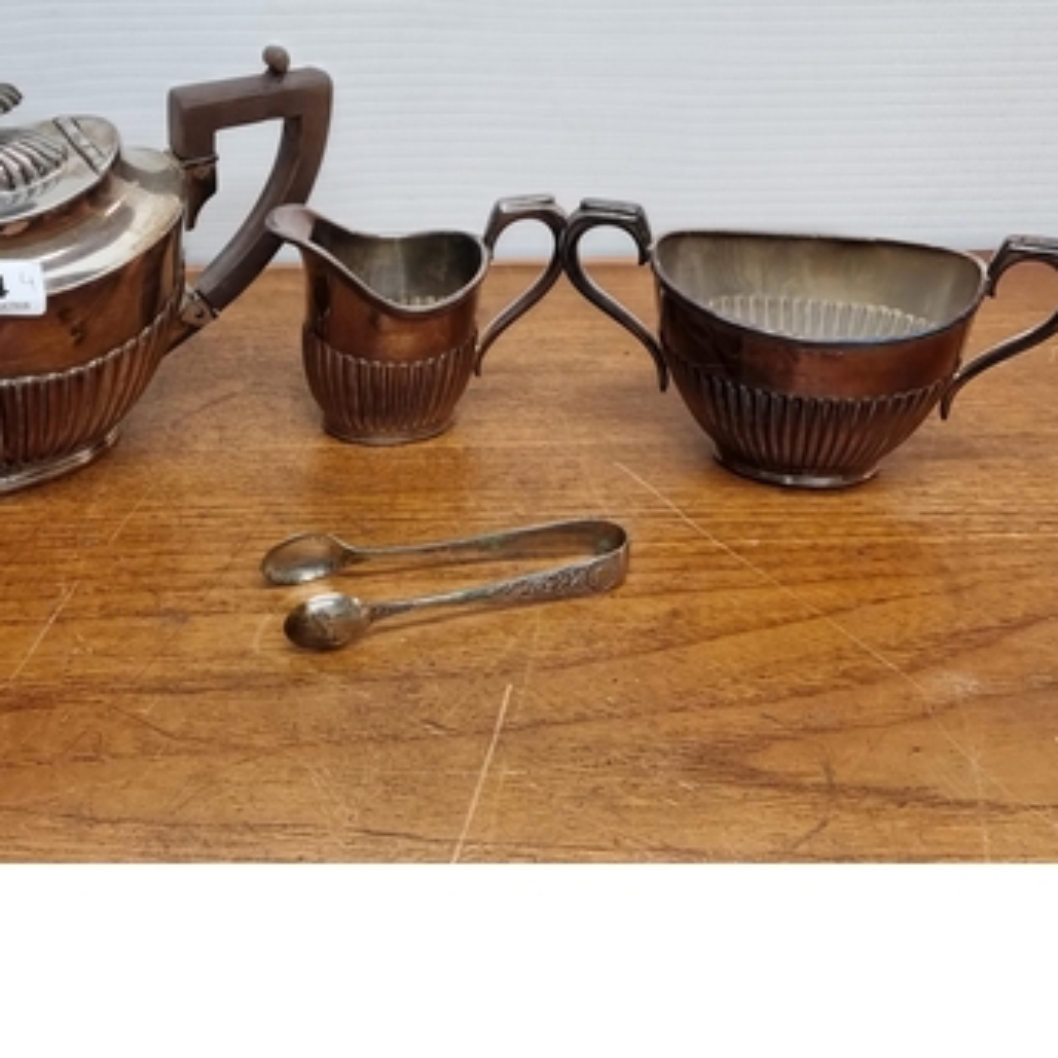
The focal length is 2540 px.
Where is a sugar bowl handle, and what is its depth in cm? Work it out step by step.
Pixel: (584, 279)
Opposite edges: (587, 198), (661, 387)
Size in pixels = √((661 - 587)² + (387 - 198)²) = 203 px
Real size ≈ 7.3 cm
Distance from the camera = focal length × real size / size in pixels = 2540 × 7.3 / 203 = 91.3 cm
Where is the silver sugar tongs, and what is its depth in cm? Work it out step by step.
Pixel: (504, 593)
Opposite edges: (269, 581), (627, 550)
Size in pixels = √((627 - 269)² + (581 - 550)²) = 359 px
Real size ≈ 12.2 cm
Distance from the camera = focal length × real size / size in pixels = 2540 × 12.2 / 359 = 86.3 cm
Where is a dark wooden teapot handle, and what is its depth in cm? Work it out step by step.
Pixel: (285, 174)
Opposite edges: (177, 343), (279, 47)
Size in pixels = √((279 - 177)² + (343 - 47)²) = 313 px
Real size ≈ 11.8 cm
Distance from the camera = focal length × real size / size in pixels = 2540 × 11.8 / 313 = 95.8 cm
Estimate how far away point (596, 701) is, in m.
0.807
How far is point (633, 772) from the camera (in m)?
0.776
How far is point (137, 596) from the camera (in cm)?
86.4
